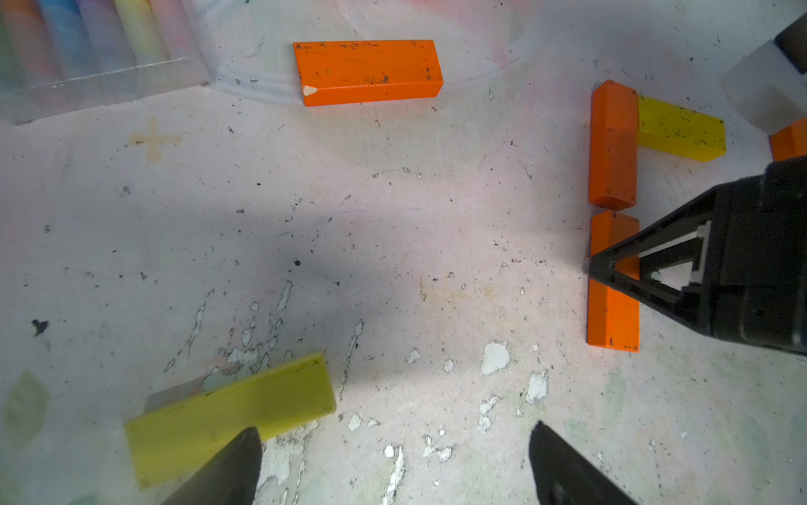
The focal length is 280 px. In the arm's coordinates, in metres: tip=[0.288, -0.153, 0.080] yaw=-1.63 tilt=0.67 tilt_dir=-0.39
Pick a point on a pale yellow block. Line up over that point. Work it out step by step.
Pale yellow block: pixel (227, 415)
Going straight down, the gripper lands at: (364, 385)
Offset right in the picture ≈ -0.066 m
Offset up in the picture ≈ -0.007 m
Picture right, in the arm's axes = (cos(yaw), sin(yaw)) = (cos(-1.63), sin(-1.63)) = (-0.059, -0.998)
Picture up, in the arm's axes = (-sin(yaw), cos(yaw)) = (0.998, -0.059)
Move = offset right * picture right + offset up * picture up = -0.066 * (-0.059, -0.998) + (-0.007) * (0.998, -0.059) = (-0.003, 0.066) m
Goal = tip + move = (0.288, -0.153) + (-0.003, 0.066) = (0.285, -0.087) m
Length of the move = sqrt((-0.003)^2 + 0.066^2) = 0.066 m
Lined up before moving (within 0.02 m)? 0.066 >= 0.02, so no
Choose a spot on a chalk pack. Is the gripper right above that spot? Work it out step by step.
Chalk pack: pixel (87, 43)
Going straight down, the gripper lands at: (364, 385)
Offset right in the picture ≈ -0.141 m
Offset up in the picture ≈ 0.160 m
Picture right, in the arm's axes = (cos(yaw), sin(yaw)) = (cos(-1.63), sin(-1.63)) = (-0.059, -0.998)
Picture up, in the arm's axes = (-sin(yaw), cos(yaw)) = (0.998, -0.059)
Move = offset right * picture right + offset up * picture up = -0.141 * (-0.059, -0.998) + 0.160 * (0.998, -0.059) = (0.168, 0.131) m
Goal = tip + move = (0.288, -0.153) + (0.168, 0.131) = (0.456, -0.022) m
Length of the move = sqrt(0.168^2 + 0.131^2) = 0.213 m
Lined up (within 0.02 m)? 0.213 >= 0.02, so no
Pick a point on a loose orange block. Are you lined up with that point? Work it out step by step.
Loose orange block: pixel (369, 72)
Going straight down, the gripper lands at: (364, 385)
Offset right in the picture ≈ -0.003 m
Offset up in the picture ≈ 0.171 m
Picture right, in the arm's axes = (cos(yaw), sin(yaw)) = (cos(-1.63), sin(-1.63)) = (-0.059, -0.998)
Picture up, in the arm's axes = (-sin(yaw), cos(yaw)) = (0.998, -0.059)
Move = offset right * picture right + offset up * picture up = -0.003 * (-0.059, -0.998) + 0.171 * (0.998, -0.059) = (0.171, -0.007) m
Goal = tip + move = (0.288, -0.153) + (0.171, -0.007) = (0.459, -0.160) m
Length of the move = sqrt(0.171^2 + (-0.007)^2) = 0.171 m
Lined up (within 0.02 m)? 0.171 >= 0.02, so no
